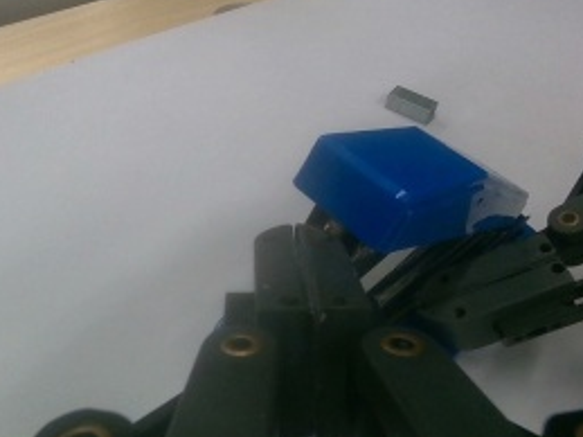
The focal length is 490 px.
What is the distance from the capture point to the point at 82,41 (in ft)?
1.037

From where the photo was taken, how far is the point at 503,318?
125 millimetres

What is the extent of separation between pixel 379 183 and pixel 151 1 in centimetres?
34.0

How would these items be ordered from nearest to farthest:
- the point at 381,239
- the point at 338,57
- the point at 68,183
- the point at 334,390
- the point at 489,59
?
1. the point at 334,390
2. the point at 381,239
3. the point at 68,183
4. the point at 338,57
5. the point at 489,59

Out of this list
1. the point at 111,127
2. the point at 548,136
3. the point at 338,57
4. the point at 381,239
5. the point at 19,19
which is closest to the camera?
the point at 381,239

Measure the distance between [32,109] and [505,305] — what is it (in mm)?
215

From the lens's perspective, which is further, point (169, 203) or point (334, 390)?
point (169, 203)

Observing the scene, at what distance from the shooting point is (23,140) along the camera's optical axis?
20.8cm

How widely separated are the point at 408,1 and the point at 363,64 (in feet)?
0.351

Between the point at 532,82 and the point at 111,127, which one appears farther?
the point at 532,82

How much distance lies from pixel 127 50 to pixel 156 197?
0.121 m

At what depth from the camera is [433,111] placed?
26.2 cm

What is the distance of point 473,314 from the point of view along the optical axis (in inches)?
4.93

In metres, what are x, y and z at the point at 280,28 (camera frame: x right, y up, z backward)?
(-0.008, 0.121, -0.317)

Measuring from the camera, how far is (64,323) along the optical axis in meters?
0.151

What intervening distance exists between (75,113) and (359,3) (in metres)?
0.224

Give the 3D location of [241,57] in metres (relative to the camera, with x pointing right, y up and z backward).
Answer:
(-0.029, 0.093, -0.283)

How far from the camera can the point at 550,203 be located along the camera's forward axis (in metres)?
0.232

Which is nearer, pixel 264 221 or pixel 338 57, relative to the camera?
pixel 264 221

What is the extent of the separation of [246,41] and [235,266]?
6.81 inches

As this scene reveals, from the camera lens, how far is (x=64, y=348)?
0.146 metres

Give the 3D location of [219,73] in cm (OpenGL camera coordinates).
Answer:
(-4.0, 8.0, -26.9)

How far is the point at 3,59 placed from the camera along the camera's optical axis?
0.289m
